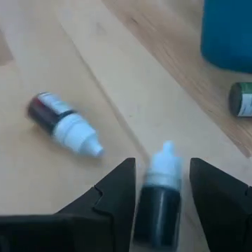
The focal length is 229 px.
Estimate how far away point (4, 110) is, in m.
0.144
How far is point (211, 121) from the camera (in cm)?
13.2
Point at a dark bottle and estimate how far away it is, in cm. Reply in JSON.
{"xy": [158, 199], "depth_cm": 9.4}
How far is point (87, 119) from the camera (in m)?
0.138
